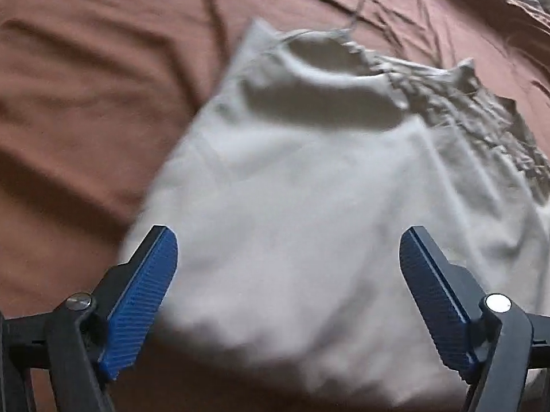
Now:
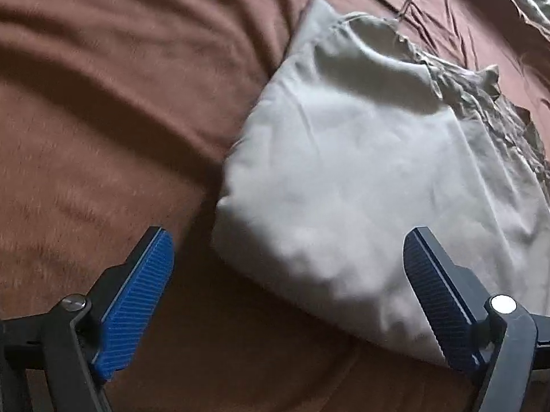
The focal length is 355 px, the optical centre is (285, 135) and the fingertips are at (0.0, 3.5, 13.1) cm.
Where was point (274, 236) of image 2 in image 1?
[178, 308]
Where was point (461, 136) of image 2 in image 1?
[428, 149]
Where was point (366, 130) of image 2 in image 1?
[306, 166]
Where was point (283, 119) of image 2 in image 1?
[192, 177]
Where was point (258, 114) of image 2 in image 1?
[162, 177]
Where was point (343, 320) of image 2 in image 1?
[265, 380]
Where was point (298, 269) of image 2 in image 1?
[206, 338]
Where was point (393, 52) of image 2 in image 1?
[343, 67]
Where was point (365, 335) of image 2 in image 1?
[295, 392]
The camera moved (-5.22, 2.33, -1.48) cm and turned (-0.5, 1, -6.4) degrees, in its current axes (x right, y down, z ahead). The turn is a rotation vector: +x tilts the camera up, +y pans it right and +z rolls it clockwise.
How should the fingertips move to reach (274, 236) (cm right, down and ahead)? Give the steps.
Match in image 1: (178, 308)
Lens distortion: too large to triangulate
Depth ≈ 14.5 cm
Right of the camera ≈ -0.4 cm
Down from the camera ≈ 4.3 cm
From the fingertips = (right, down, depth) - fingertips = (-0.4, 4.3, 14.5) - (0.0, 3.5, 13.1) = (-0.4, 0.8, 1.4) cm
Between the fingers? maybe
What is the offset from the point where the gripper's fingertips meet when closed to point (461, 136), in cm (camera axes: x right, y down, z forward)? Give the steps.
Match in image 1: (428, 149)
Lens distortion: too large to triangulate
Depth ≈ 32.4 cm
Right of the camera ≈ 17.7 cm
Down from the camera ≈ 0.1 cm
From the fingertips = (right, down, depth) - fingertips = (17.7, 0.1, 32.4) - (0.0, 3.5, 13.1) = (17.7, -3.4, 19.3) cm
Between the fingers? no
